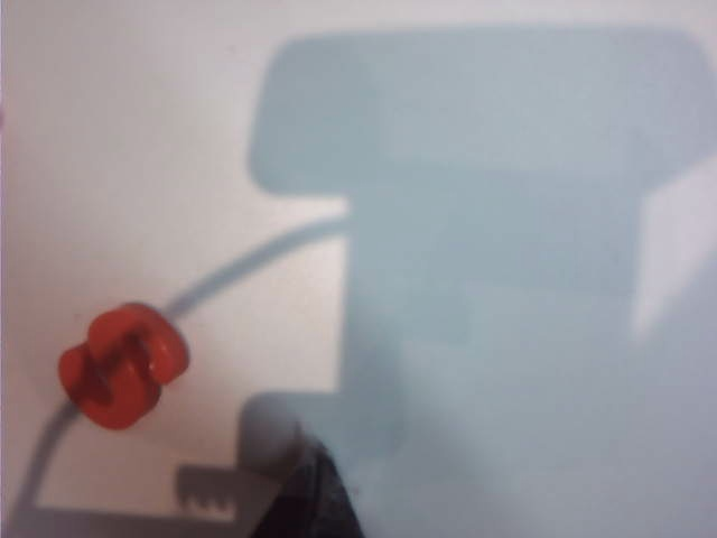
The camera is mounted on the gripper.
Depth check: is the spot at [445, 492] in front of the spot at [271, 511] from the camera's point of view? True or false?
False
Need depth of the spot at [46, 376] from the camera.
10.5 cm
What distance is the spot at [118, 463] from the camera at?
10.7 cm
Report the depth value at the spot at [475, 387].
9.8 cm
From the camera, how far is the spot at [567, 356]?
9.6 cm
